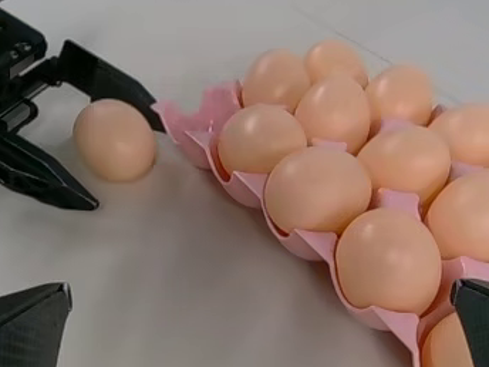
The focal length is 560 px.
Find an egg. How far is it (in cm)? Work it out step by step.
Position in the image: (319, 188)
Endpoints: (265, 189), (371, 189)
Apparent size = 371 − 265 = 106 px
Actual size ≈ 4.8 cm
Distance from the camera = focal length × actual size / apparent size = 560 × 4.8 / 106 = 25.4 cm
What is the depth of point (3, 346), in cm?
7.3
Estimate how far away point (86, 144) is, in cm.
30.0
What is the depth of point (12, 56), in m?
0.283
